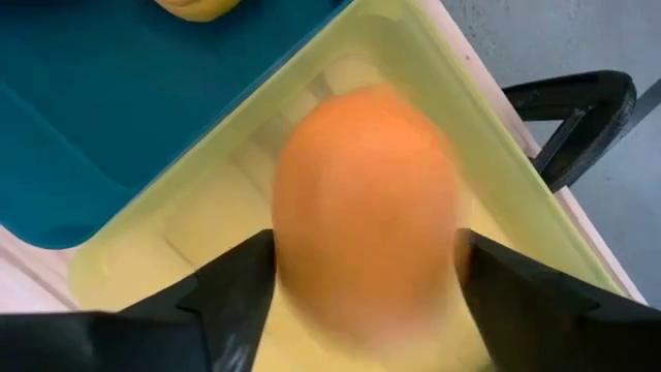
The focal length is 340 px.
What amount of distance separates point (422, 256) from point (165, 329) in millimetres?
68

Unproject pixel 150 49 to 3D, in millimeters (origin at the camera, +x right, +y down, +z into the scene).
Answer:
(-103, -78, 184)

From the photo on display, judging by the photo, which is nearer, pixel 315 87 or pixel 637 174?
pixel 315 87

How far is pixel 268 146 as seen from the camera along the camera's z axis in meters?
0.202

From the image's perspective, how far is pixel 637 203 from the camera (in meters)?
1.187

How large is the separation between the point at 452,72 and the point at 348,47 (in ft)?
0.242

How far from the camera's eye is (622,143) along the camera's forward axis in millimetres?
1148

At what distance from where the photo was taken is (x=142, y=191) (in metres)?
0.134

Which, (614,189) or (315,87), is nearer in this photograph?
(315,87)

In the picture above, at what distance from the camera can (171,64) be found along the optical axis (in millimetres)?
186

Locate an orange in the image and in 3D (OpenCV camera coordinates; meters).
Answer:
(364, 211), at (0.008, 0.006, 0.094)

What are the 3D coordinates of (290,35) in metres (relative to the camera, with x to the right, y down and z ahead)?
(-0.026, -0.089, 0.193)

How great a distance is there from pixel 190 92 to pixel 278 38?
0.059 meters

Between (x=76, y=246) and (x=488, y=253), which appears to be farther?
(x=76, y=246)

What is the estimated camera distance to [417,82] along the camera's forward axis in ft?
0.601

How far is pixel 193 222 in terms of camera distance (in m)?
0.202

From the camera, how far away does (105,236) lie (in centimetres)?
13.8

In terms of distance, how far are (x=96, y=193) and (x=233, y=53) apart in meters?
0.106
